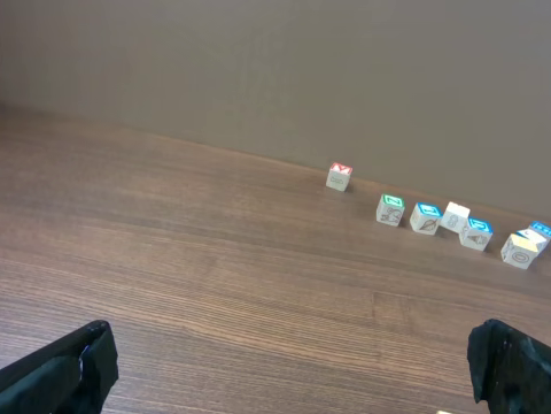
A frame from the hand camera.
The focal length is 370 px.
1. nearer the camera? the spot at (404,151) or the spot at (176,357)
The spot at (176,357).
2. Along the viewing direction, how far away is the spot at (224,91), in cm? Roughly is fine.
It's about 59 cm away.
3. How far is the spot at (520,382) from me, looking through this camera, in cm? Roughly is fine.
Estimated at 7 cm.
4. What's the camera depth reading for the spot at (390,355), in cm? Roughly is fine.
Somewhere near 31 cm.
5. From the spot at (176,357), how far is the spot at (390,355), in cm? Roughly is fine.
Looks like 17 cm.
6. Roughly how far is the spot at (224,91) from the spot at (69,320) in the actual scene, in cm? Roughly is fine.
~41 cm
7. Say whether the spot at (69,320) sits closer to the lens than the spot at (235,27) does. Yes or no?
Yes.
